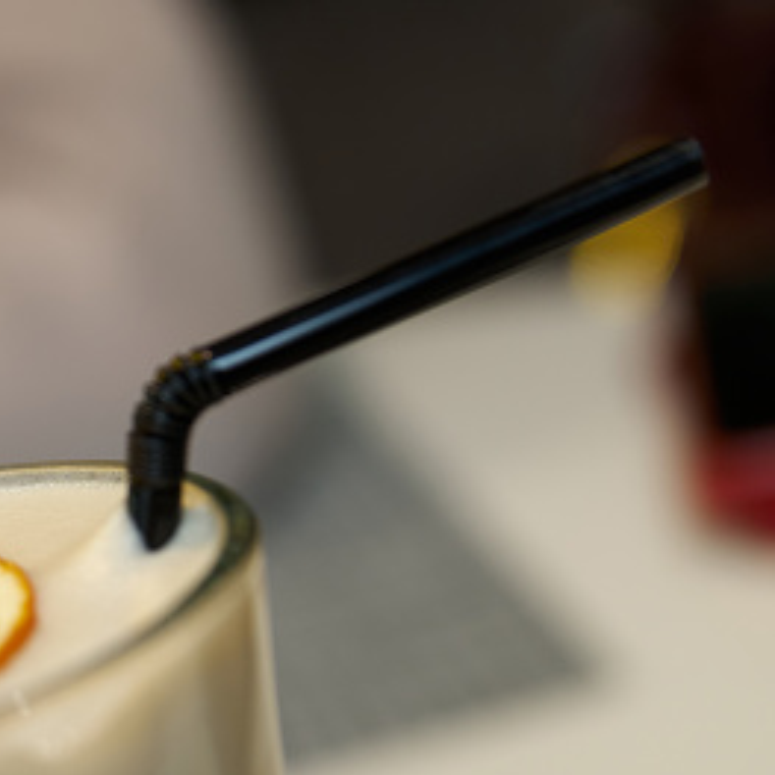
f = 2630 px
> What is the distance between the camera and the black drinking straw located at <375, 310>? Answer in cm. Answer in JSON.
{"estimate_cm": 23.8}
